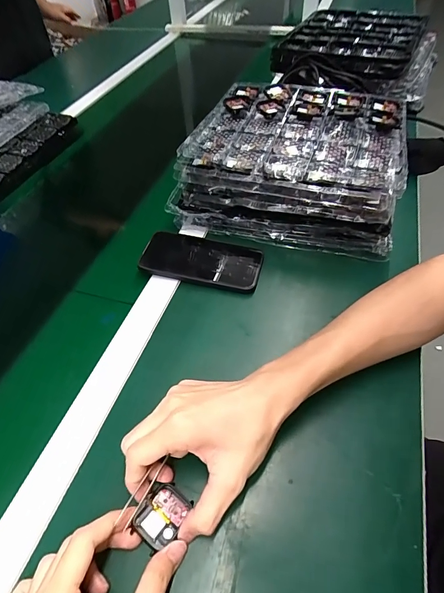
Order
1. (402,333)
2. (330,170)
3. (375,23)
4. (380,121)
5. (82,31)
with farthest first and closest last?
1. (82,31)
2. (375,23)
3. (380,121)
4. (330,170)
5. (402,333)

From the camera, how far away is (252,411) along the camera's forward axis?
300 mm

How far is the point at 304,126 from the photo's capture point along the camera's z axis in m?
0.512

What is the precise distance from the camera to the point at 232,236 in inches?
20.36

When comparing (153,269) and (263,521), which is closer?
(263,521)

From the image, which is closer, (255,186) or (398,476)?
(398,476)

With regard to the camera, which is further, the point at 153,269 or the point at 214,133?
the point at 214,133

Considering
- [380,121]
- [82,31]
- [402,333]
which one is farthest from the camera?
[82,31]

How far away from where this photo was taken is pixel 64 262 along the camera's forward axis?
30.12 inches

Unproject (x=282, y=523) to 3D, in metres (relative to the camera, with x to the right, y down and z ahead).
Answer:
(0.051, 0.190, 0.296)

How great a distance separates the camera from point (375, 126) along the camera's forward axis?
0.497 m

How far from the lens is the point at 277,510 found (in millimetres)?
301

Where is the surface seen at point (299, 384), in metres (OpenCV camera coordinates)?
(0.070, 0.079, 0.317)

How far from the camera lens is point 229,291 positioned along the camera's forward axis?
45.3cm

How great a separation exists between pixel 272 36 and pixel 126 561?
1.237m

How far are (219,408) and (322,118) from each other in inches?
17.28

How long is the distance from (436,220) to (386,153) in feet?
4.812

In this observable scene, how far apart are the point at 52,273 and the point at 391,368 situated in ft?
2.231

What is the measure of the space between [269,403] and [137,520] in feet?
0.473

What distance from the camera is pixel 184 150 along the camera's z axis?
465 mm

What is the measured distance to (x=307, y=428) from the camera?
335 millimetres

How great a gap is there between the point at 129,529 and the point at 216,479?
82 mm

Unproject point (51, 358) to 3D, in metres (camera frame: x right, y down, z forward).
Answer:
(-0.217, 0.079, 0.449)
